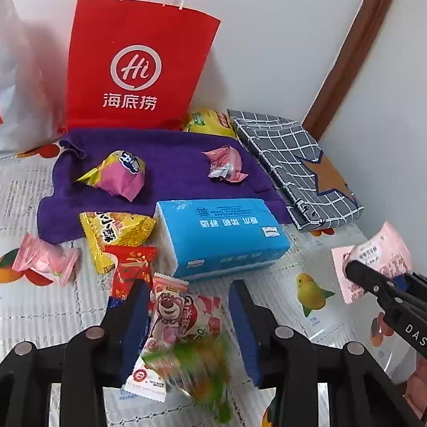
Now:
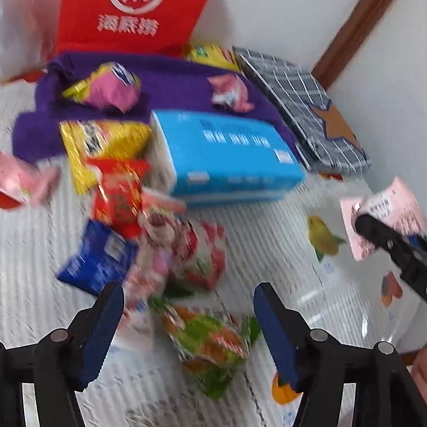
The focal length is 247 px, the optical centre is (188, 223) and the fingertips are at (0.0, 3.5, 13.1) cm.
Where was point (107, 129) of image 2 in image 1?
[120, 221]
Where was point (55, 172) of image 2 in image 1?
[77, 254]
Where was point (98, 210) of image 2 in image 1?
[116, 289]
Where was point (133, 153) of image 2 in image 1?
[143, 240]
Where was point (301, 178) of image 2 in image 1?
[288, 246]
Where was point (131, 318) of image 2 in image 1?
[148, 375]
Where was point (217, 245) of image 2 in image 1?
[214, 314]
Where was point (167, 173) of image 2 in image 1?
[170, 258]
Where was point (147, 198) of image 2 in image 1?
[156, 280]
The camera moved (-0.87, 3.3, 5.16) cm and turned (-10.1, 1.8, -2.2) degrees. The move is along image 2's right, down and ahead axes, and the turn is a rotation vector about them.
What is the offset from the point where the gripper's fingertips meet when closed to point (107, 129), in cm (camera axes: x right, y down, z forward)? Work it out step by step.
Same point in image 1: (120, 221)
Lens distortion: too large to triangulate
Estimated depth ≈ 19.8 cm
Right of the camera ≈ -7.1 cm
Down from the camera ≈ -8.2 cm
From the fingertips = (right, down, depth) − fingertips = (-7.1, -8.2, 19.8) − (0.0, 3.5, 13.1) = (-7.1, -11.7, 6.7) cm
Would closing now pinch that exact spot? no
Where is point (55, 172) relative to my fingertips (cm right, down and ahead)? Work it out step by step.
Same point in image 1: (77, 254)
Lens distortion: too large to triangulate
Estimated depth ≈ 20.4 cm
Right of the camera ≈ -12.6 cm
Down from the camera ≈ -4.8 cm
From the fingertips = (right, down, depth) − fingertips = (-12.6, -4.8, 20.4) − (0.0, 3.5, 13.1) = (-12.6, -8.3, 7.3) cm
Would closing now pinch that exact spot? no
